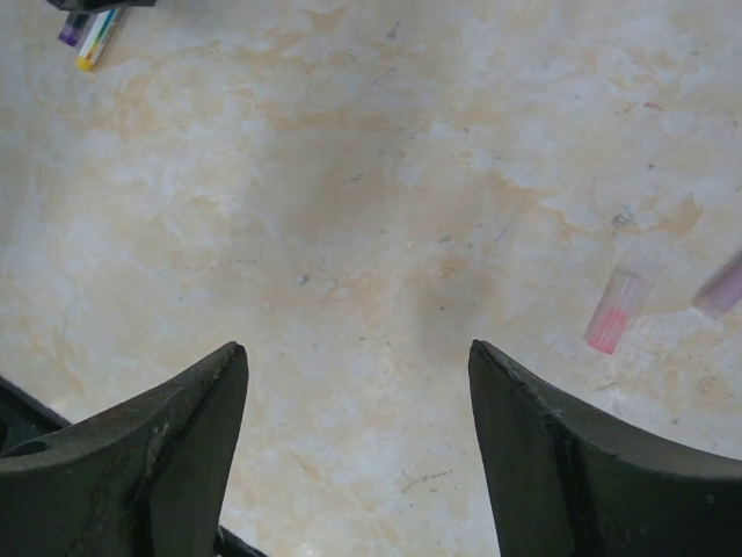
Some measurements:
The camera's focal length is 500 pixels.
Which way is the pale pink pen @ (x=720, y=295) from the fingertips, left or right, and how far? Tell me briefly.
My estimate is 0.164 m right.
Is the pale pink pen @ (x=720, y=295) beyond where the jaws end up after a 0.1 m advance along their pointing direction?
no
